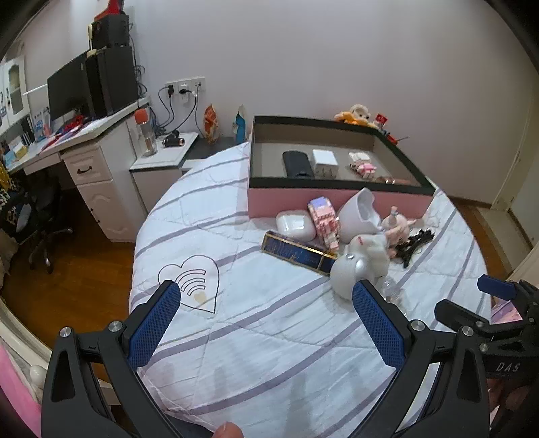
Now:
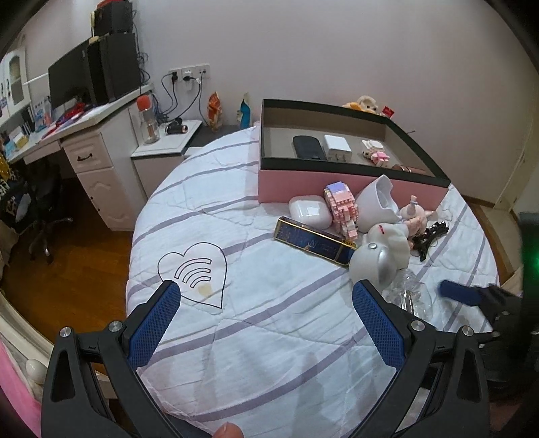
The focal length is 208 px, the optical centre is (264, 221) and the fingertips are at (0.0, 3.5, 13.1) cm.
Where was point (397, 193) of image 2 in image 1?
[380, 204]
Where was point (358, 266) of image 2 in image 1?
[337, 275]
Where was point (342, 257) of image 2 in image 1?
[324, 266]
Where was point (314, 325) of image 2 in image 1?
[298, 328]
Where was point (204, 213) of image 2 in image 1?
[199, 228]
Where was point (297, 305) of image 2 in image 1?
[282, 309]
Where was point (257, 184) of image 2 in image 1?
[247, 201]
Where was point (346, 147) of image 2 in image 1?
[332, 161]
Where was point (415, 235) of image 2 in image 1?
[397, 243]
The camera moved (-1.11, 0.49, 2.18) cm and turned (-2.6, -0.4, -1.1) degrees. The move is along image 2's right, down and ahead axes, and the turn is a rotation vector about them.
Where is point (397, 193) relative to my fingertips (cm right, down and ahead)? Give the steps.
Match in image 1: (380, 204)
Lens distortion: too large to triangulate
Depth by eye ≈ 22.8 cm
Right of the camera ≈ 17.3 cm
Down from the camera ≈ -3.7 cm
Offset = (right, down, depth) − fingertips = (17.3, -3.7, 22.8) − (0.0, 3.5, 13.1) = (17.3, -7.2, 9.7) cm
Is that point where the fingertips would close? no
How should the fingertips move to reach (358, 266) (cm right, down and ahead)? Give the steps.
Match in image 1: (337, 275)
Lens distortion: too large to triangulate
Depth by eye ≈ 15.7 cm
Right of the camera ≈ 7.7 cm
Down from the camera ≈ 3.7 cm
Offset = (right, down, depth) − fingertips = (7.7, 3.7, 15.7) − (0.0, 3.5, 13.1) = (7.7, 0.2, 2.6) cm
Is that point where the fingertips would close? no
